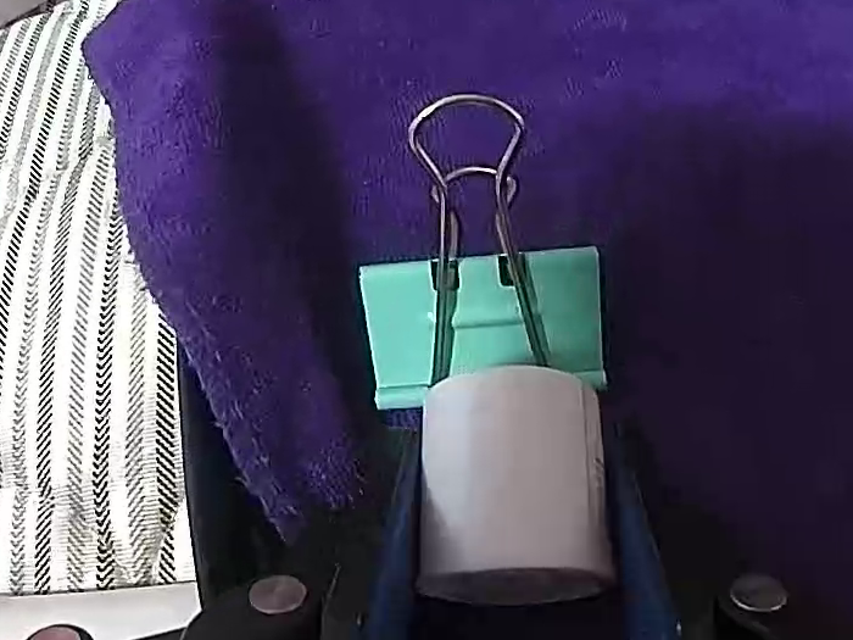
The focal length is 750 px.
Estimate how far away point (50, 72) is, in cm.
19.6
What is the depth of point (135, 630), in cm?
11.4
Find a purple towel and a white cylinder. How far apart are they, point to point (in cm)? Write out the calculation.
Purple towel: at (840, 99), depth ≈ 17.1 cm
White cylinder: at (514, 462), depth ≈ 10.2 cm
Difference across the image ≈ 10.6 cm
Depth difference = 17.1 − 10.2 = 6.9 cm
Straight-line distance = √(difference across the image² + depth difference²) = √(10.6² + 6.9²) = 12.6 cm
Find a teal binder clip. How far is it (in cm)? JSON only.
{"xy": [453, 315], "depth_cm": 12.5}
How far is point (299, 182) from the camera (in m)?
0.151
